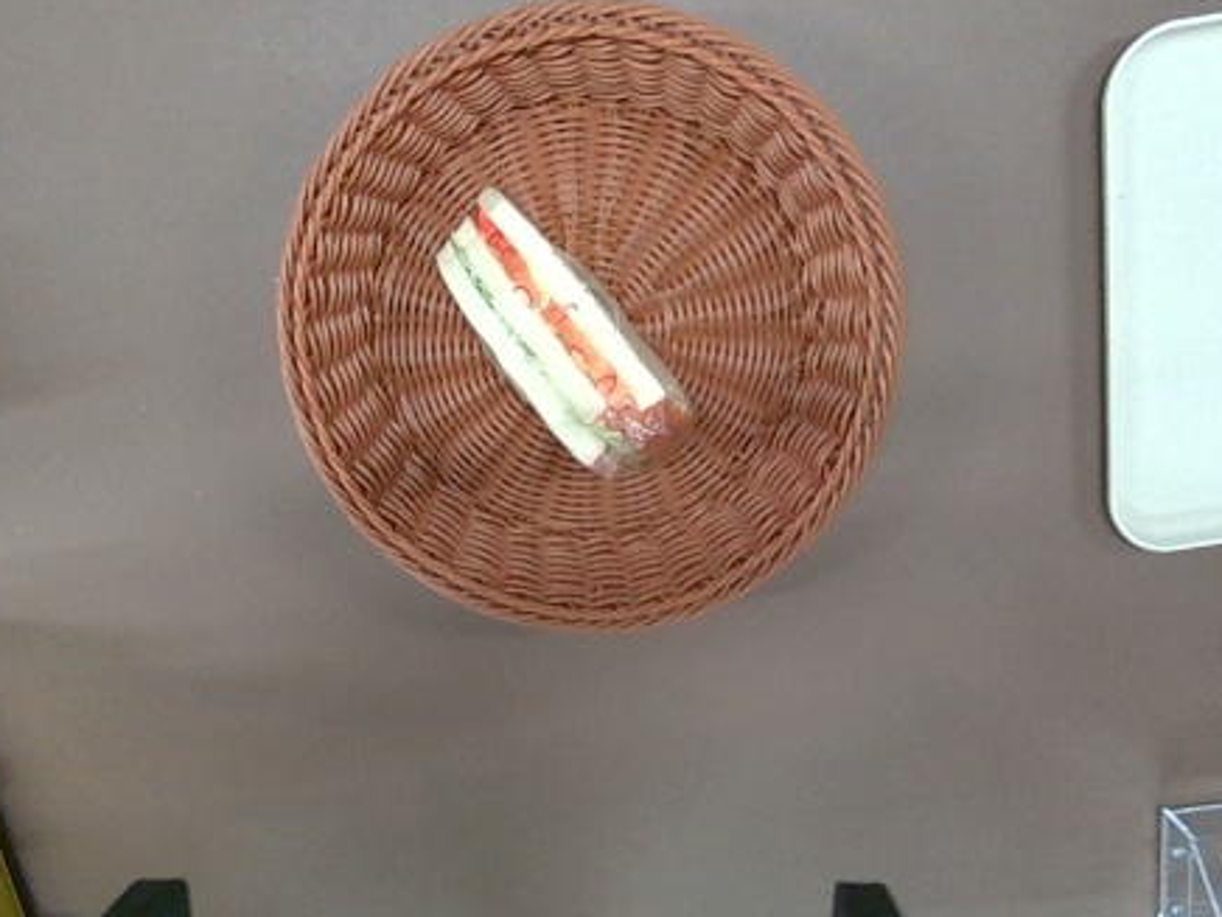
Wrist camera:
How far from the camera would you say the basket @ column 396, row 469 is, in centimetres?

The basket @ column 396, row 469 sits about 55.7 centimetres away.

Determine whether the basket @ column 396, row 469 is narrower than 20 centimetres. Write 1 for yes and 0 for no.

0

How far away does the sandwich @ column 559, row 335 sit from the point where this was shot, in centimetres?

Approximately 46.7 centimetres.

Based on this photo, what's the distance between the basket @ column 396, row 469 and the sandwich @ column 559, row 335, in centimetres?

My estimate is 13.5 centimetres.

